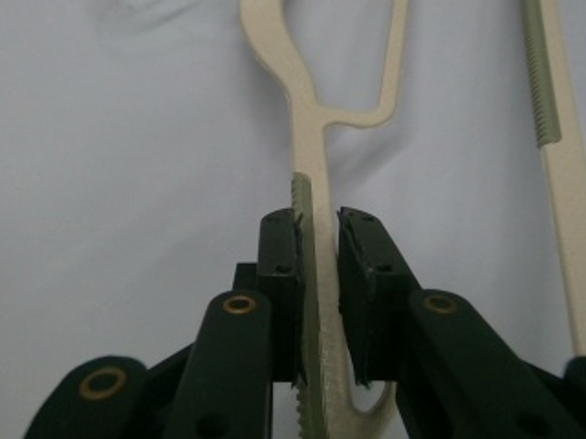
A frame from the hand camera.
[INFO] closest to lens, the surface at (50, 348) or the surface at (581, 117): surface at (50, 348)
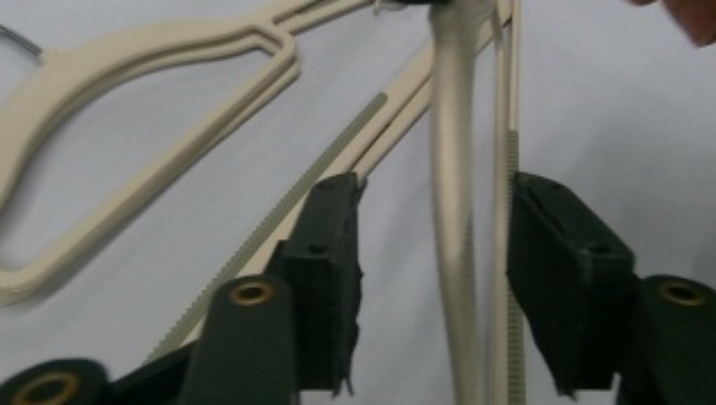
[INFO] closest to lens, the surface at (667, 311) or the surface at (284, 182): surface at (667, 311)
